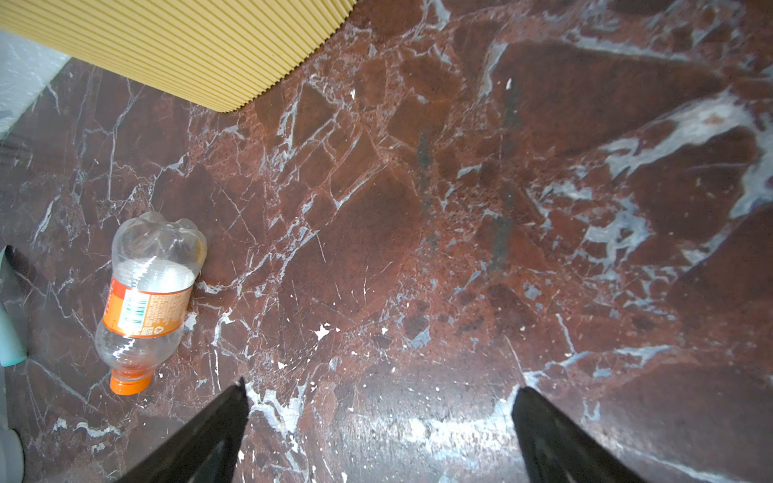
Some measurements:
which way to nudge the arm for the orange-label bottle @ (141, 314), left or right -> left
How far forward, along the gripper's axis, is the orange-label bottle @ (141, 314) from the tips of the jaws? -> 0.113 metres
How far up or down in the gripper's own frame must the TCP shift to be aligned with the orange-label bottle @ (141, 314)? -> 0.060 metres down
